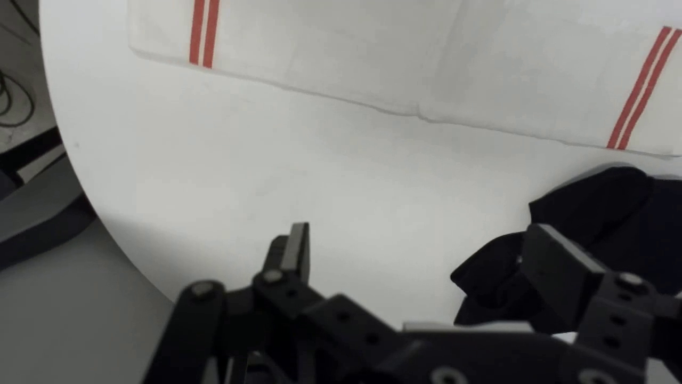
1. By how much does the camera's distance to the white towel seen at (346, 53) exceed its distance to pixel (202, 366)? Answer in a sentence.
The white towel seen at (346, 53) is 35.8 centimetres farther back.
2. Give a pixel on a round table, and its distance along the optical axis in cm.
(186, 160), 49.4 centimetres
